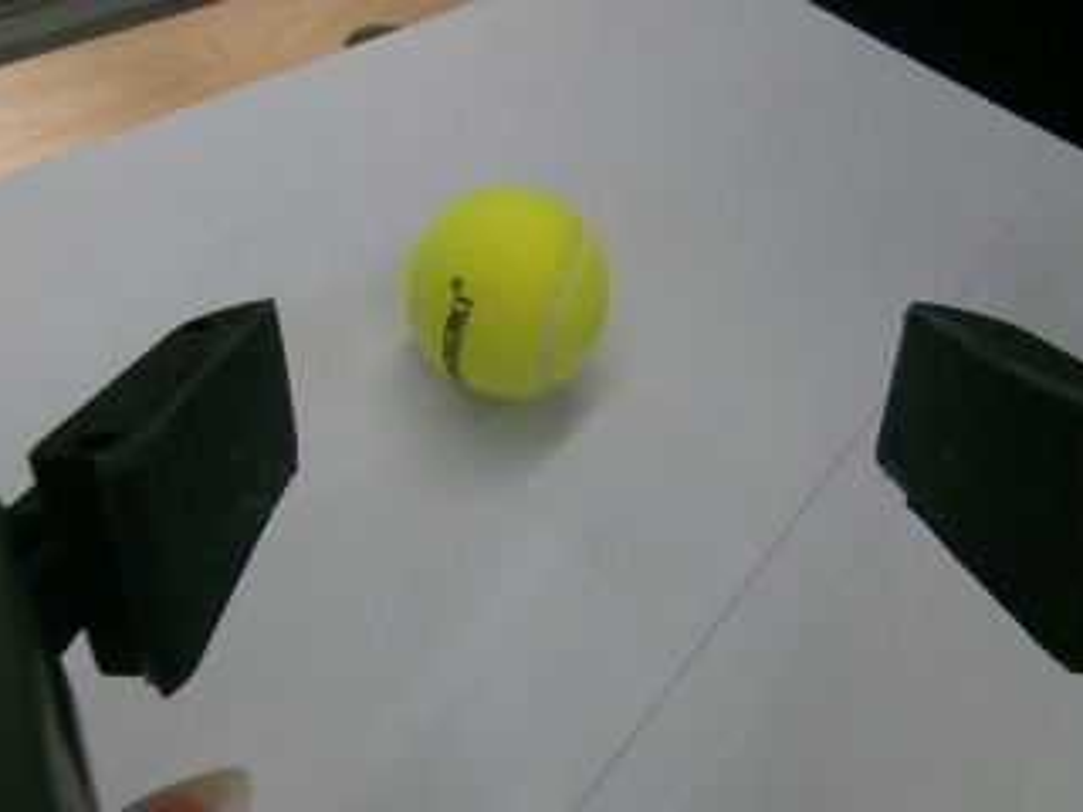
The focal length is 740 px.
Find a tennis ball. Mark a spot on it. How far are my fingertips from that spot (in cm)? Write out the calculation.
Where the fingertips would meet: pixel (573, 374), depth ≈ 10.8 cm
Tennis ball: pixel (509, 285), depth ≈ 21.1 cm
Ahead = object depth − fingertip depth = 21.1 − 10.8 = 10.3 cm
Right of the fingertips ≈ -1.4 cm
Down from the fingertips ≈ -3.0 cm
Straight-line distance = √(ahead² + right² + down²) = √(10.3² + (-1.4)² + (-3.0)²) = 10.8 cm
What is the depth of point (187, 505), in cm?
7.5
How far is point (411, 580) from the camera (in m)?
0.212
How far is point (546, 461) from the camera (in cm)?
24.3
